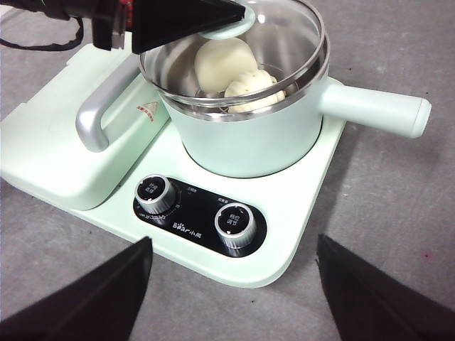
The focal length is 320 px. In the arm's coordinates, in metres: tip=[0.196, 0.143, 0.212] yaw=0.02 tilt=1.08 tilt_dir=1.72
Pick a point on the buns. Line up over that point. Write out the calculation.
Buns: pixel (235, 73)
Going straight down, the gripper lands: below the picture
Offset right in the picture ≈ -0.015 m
Offset up in the picture ≈ 0.219 m
Picture right, in the arm's axes = (cos(yaw), sin(yaw)) = (cos(0.02), sin(0.02)) = (1.000, 0.020)
Picture up, in the arm's axes = (-sin(yaw), cos(yaw)) = (-0.020, 1.000)
Move = offset right × picture right + offset up × picture up = -0.015 × (1.000, 0.020) + 0.219 × (-0.020, 1.000) = (-0.019, 0.219) m
Target = tip + move = (0.196, 0.143) + (-0.019, 0.219) = (0.177, 0.362) m
Length of the move = √((-0.019)² + 0.219²) = 0.220 m
Lined up already (within 0.02 m)? 0.220 ≥ 0.02, so no
